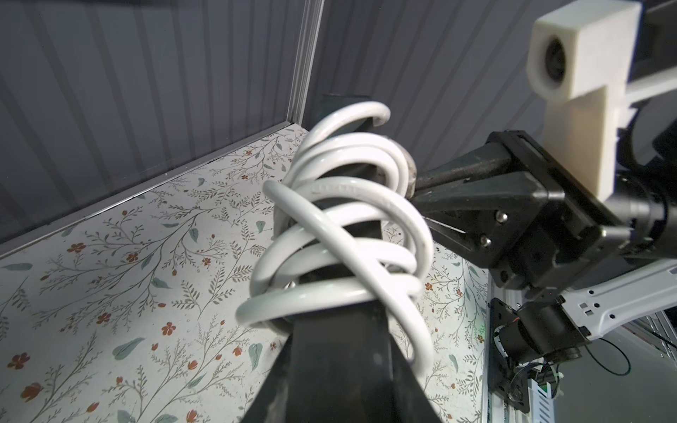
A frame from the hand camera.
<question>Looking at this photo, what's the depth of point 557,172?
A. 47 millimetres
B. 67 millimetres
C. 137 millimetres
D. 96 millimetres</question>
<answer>C</answer>
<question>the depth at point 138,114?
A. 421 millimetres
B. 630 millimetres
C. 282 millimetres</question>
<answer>A</answer>
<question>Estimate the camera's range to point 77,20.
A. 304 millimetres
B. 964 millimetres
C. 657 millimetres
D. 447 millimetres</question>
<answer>A</answer>
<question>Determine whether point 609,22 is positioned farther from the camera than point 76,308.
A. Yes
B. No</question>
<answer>B</answer>
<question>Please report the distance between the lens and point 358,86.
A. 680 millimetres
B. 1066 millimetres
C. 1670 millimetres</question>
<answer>A</answer>
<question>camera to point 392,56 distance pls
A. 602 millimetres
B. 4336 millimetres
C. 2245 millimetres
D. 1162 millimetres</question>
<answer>A</answer>
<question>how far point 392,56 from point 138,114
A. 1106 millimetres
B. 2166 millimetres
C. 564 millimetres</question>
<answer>C</answer>
